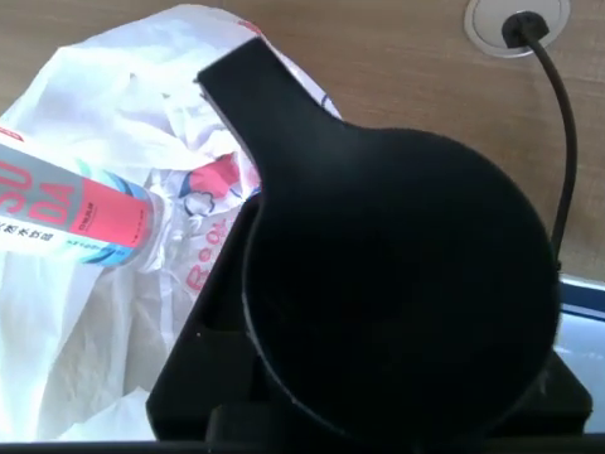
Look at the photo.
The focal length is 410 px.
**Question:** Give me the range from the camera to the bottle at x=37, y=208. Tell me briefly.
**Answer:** 18.8 cm.

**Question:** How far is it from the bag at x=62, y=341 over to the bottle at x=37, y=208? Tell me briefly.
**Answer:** Approximately 15.7 cm.

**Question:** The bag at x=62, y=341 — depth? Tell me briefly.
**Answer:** The bag at x=62, y=341 sits about 30.2 cm away.

